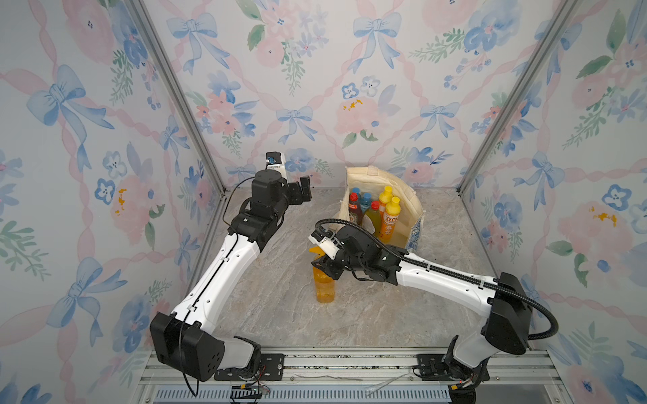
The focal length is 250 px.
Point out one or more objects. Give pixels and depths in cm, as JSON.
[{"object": "blue bottle at back", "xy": [365, 202], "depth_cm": 100.7}]
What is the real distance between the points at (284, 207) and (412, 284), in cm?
34.4
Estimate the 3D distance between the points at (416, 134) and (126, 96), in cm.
98.8
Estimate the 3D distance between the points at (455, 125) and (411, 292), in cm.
68.4
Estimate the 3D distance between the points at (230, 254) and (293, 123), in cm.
69.3
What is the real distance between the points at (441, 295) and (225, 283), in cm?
41.9
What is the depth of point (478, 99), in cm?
93.1
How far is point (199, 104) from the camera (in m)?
0.94
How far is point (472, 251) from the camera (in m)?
1.02
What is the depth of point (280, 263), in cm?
98.1
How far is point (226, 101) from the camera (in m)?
0.93
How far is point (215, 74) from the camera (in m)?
0.86
